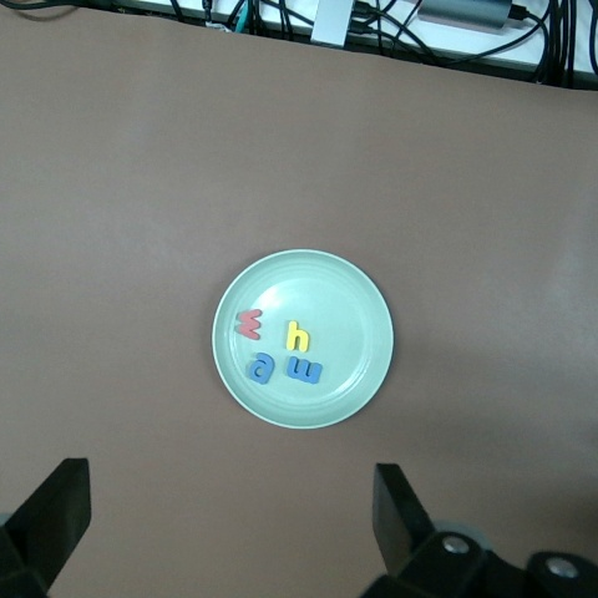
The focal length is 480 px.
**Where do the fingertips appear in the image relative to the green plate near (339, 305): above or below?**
below

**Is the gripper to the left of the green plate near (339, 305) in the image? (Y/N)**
Y

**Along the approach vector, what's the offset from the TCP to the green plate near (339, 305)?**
39.0cm

